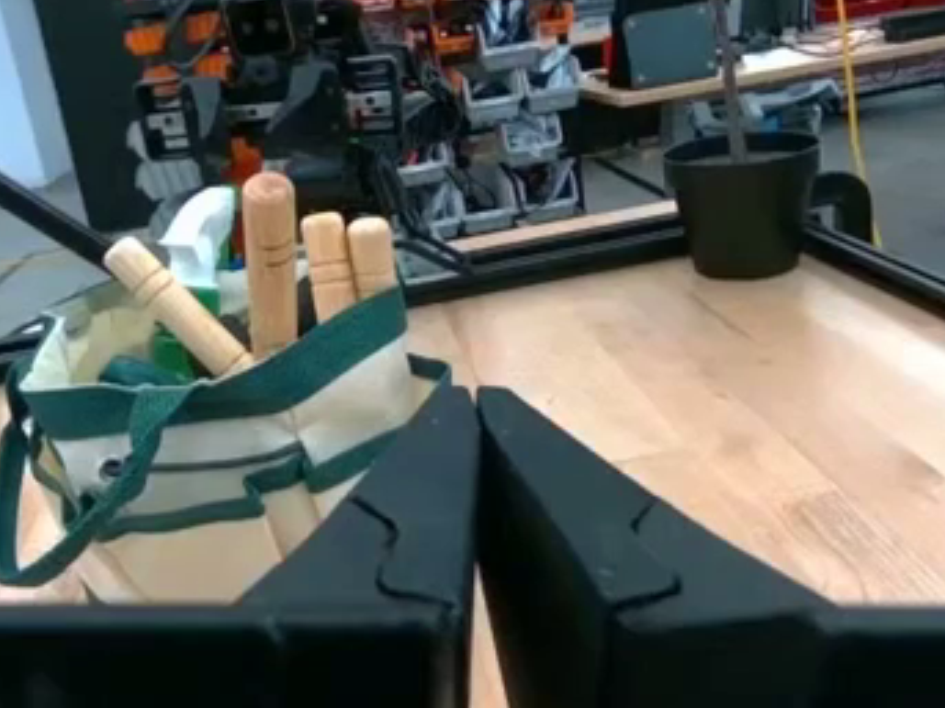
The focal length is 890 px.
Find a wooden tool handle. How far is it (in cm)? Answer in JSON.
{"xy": [370, 235], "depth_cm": 33.7}
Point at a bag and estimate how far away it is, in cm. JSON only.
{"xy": [194, 472], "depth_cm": 31.7}
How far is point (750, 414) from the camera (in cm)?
50.2
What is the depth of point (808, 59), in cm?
234.7
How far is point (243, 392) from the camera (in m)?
0.307
